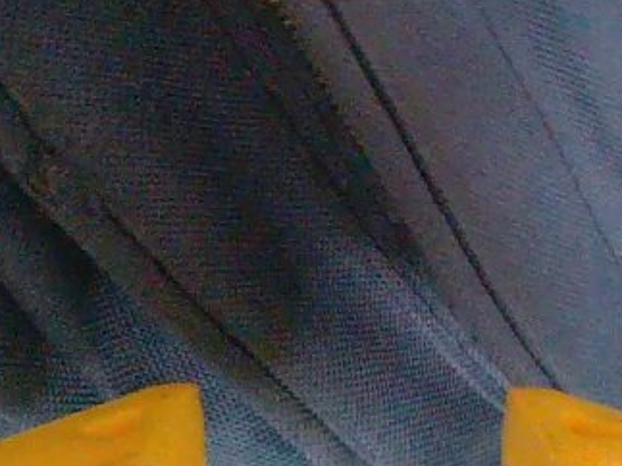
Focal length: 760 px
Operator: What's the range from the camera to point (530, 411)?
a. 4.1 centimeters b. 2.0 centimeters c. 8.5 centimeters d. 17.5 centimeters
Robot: c
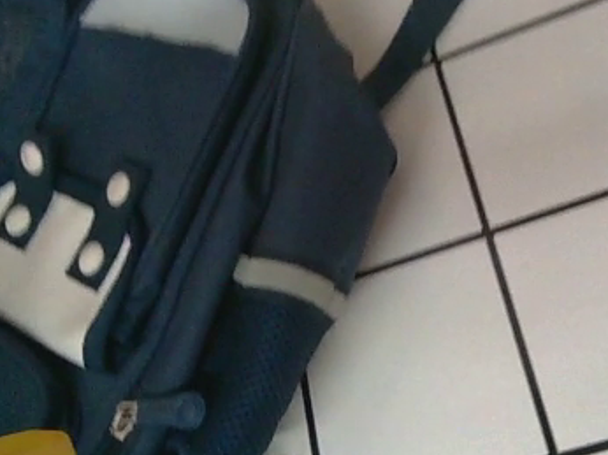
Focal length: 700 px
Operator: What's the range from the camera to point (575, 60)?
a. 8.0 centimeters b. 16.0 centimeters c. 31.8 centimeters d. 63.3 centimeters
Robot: c
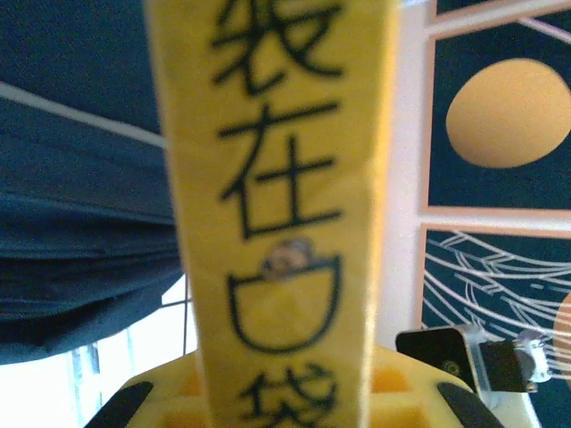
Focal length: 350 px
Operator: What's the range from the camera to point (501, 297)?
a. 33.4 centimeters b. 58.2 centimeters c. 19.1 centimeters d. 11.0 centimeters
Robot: b
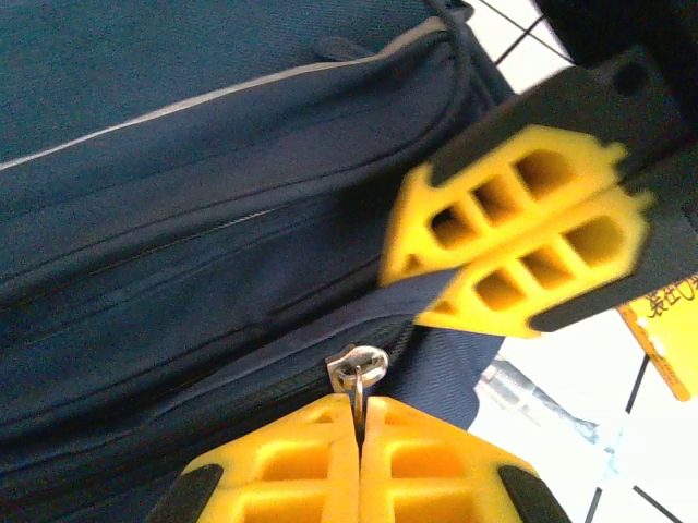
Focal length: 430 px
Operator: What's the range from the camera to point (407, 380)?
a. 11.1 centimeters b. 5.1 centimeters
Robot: a
